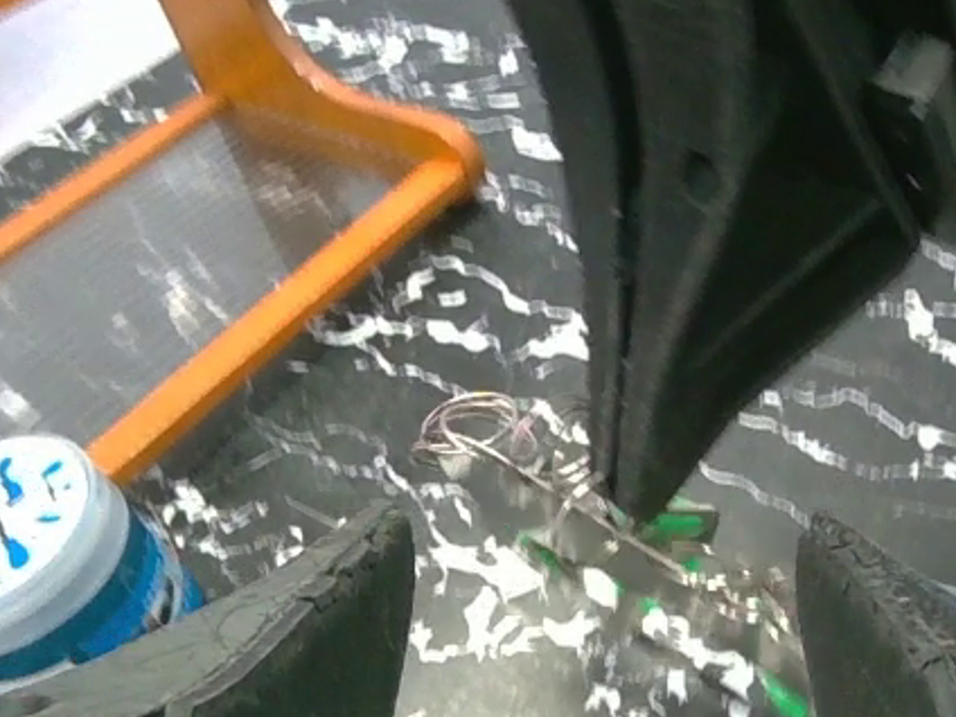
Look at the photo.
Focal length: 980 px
<question>How much does the wrist need to advance for the fingertips to be even with the blue-and-white can seen at column 21, row 573? [inches] Number only.</question>
<answer>1.8</answer>
<question>In the left-right direction, how far is the blue-and-white can seen at column 21, row 573 from the fingers? [inches]</question>
<answer>6.0 left</answer>
